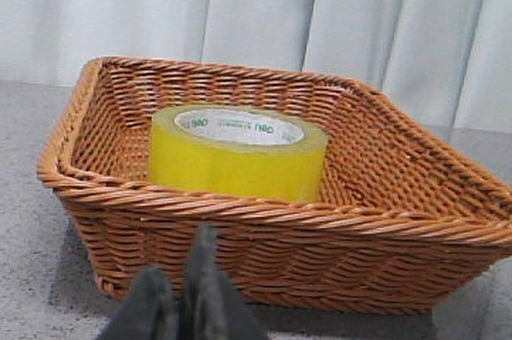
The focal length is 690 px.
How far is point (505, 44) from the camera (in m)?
0.792
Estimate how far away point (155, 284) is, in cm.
10.5
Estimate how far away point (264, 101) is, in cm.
61.8
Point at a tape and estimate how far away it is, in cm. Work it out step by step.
Location: (213, 149)
Opposite edges: (151, 140), (323, 160)
Size in the image = sqrt((323 - 151)^2 + (160 - 140)^2) = 173 px
True size ≈ 10.3 cm
Depth = focal length * true size / size in the image = 690 * 10.3 / 173 = 41.1 cm
